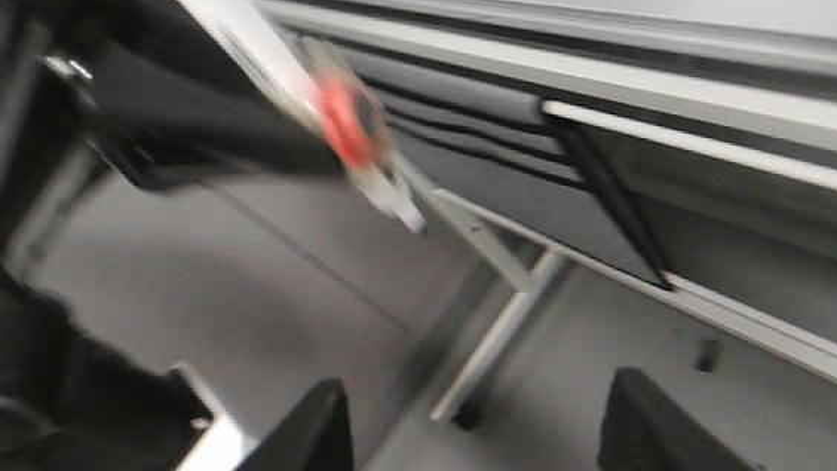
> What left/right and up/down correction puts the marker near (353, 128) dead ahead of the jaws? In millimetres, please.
36mm to the left and 24mm up
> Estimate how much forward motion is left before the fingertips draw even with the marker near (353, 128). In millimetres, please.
111mm
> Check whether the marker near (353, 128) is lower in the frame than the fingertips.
no
